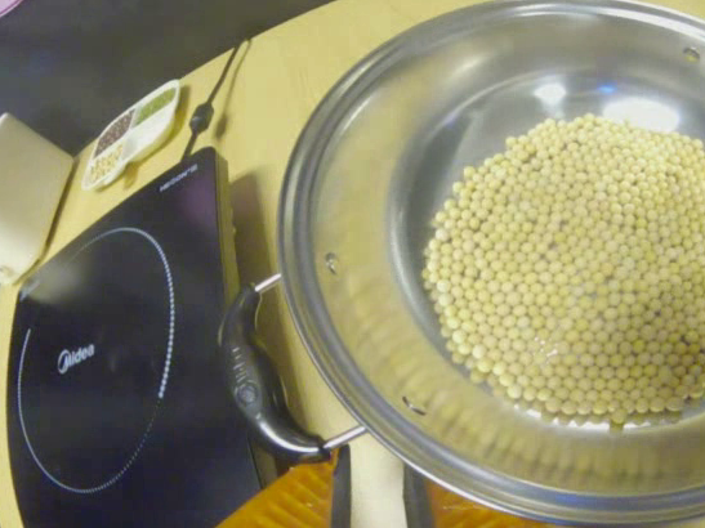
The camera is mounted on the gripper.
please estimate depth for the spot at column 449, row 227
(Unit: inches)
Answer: Around 8.1 in.
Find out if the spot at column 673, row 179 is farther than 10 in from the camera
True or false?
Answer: False.
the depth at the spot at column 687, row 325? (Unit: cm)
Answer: Around 13.7 cm.
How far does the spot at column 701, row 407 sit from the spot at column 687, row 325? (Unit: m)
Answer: ~0.043 m
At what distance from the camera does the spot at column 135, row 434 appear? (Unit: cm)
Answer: It's about 17.6 cm away.
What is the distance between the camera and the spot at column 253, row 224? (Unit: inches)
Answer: Close to 11.3 in.
